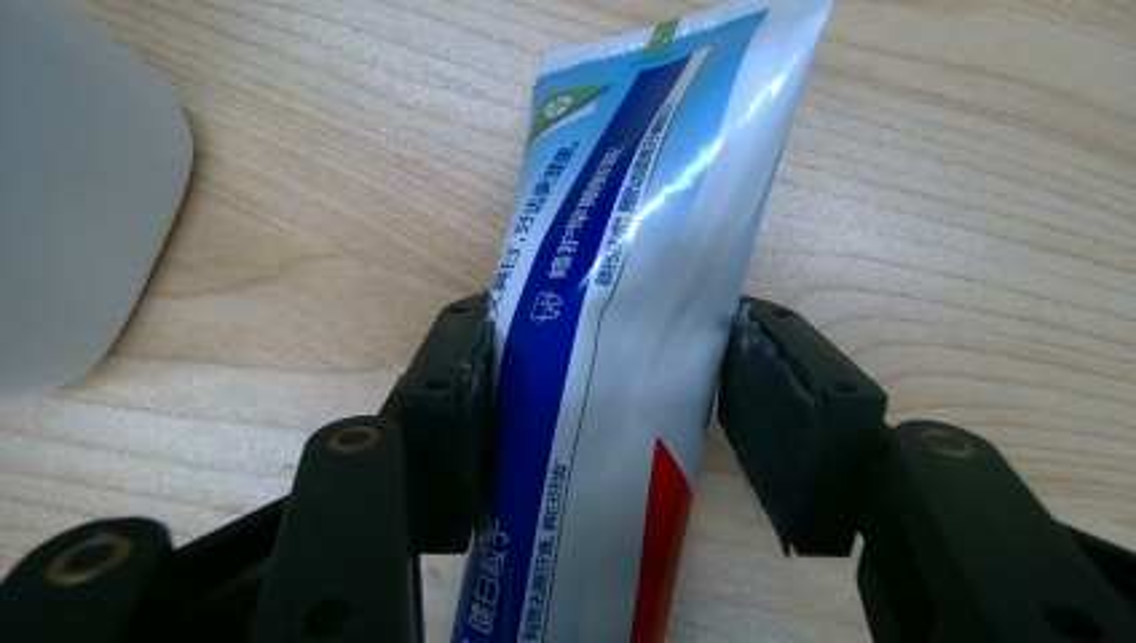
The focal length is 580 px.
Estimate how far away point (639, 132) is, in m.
0.09
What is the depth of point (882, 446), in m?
0.07
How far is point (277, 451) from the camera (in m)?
0.12
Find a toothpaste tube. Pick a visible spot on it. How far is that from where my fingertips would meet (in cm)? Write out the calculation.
Where the fingertips would meet: at (612, 366), depth ≈ 11.2 cm
Toothpaste tube: at (665, 100), depth ≈ 8.5 cm
Forward = object depth − fingertip depth = 8.5 − 11.2 = -2.7 cm
Right of the fingertips ≈ 0.6 cm
Down from the fingertips ≈ -4.1 cm
Distance = √(forward² + right² + down²) = √((-2.7)² + 0.6² + (-4.1)²) = 4.9 cm
